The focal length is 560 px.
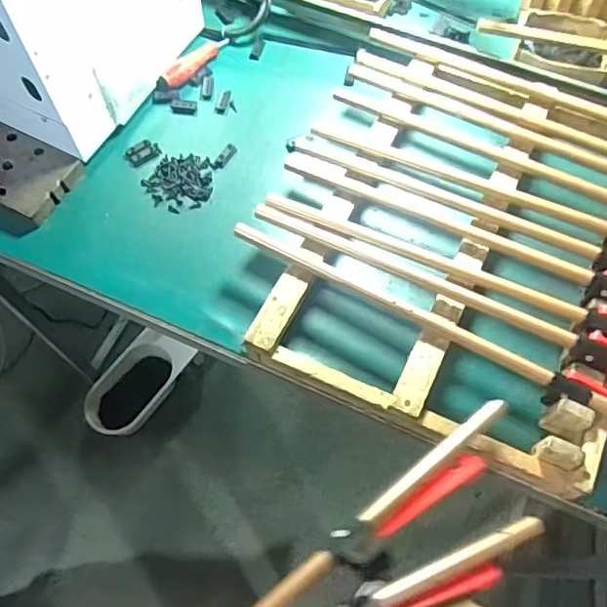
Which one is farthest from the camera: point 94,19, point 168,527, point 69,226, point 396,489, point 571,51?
point 168,527

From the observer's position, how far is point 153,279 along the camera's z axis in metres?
0.69

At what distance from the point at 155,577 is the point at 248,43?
45.74 inches

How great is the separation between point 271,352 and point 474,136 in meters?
0.39

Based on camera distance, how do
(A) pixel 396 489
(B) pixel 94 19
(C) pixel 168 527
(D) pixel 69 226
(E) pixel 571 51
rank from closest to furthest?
(A) pixel 396 489 < (B) pixel 94 19 < (D) pixel 69 226 < (E) pixel 571 51 < (C) pixel 168 527

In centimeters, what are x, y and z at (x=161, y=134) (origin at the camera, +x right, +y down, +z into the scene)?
(-19.7, -23.5, 77.9)

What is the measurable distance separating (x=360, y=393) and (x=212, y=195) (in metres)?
0.34

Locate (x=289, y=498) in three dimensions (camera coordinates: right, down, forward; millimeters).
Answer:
(-35, 484, 1393)

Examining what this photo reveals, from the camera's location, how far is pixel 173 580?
1313mm

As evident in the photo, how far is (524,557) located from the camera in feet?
3.86

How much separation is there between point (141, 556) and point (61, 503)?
0.908 feet

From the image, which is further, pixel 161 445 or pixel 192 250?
pixel 161 445

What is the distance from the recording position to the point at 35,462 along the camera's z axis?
1.45 metres

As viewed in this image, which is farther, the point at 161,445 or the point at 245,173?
the point at 161,445

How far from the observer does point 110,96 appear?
0.72 m

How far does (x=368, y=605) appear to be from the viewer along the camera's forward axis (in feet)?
1.53

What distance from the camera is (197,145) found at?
2.537 feet

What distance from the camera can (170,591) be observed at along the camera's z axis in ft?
4.29

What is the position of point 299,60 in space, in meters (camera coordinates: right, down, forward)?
(-0.007, -0.366, 0.845)

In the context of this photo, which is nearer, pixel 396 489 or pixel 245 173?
pixel 396 489

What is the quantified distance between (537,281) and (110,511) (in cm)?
119.8

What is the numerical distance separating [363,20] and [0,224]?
0.59 meters

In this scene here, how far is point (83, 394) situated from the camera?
4.722ft
